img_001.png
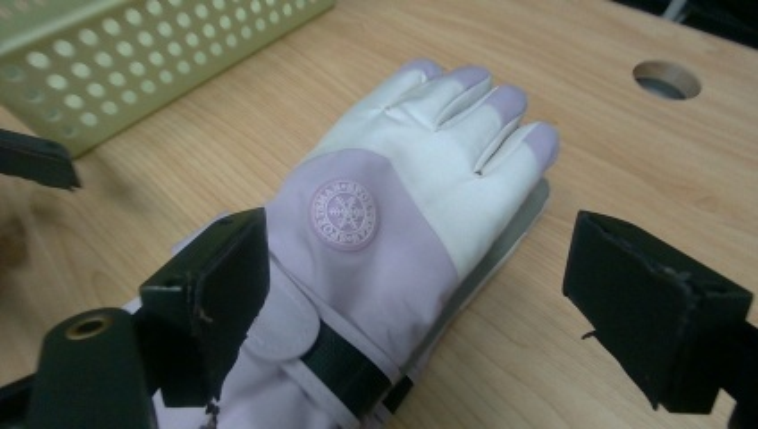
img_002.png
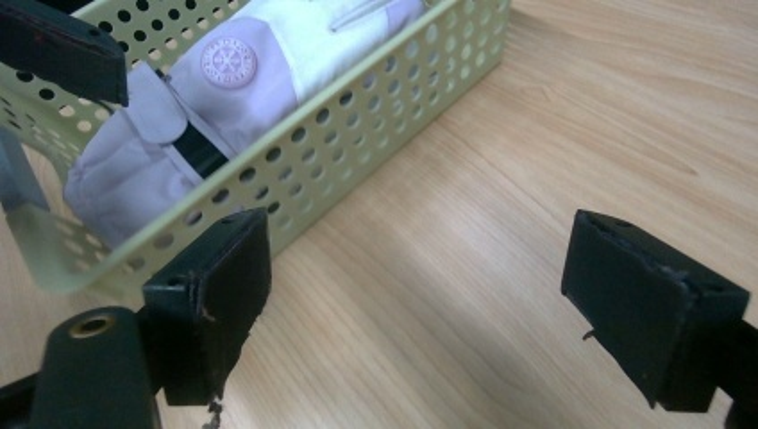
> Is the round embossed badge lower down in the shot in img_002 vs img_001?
No.
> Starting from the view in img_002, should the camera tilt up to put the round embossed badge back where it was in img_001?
Yes.
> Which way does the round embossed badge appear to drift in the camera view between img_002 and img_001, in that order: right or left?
Right.
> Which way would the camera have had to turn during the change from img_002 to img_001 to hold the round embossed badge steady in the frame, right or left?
Right.
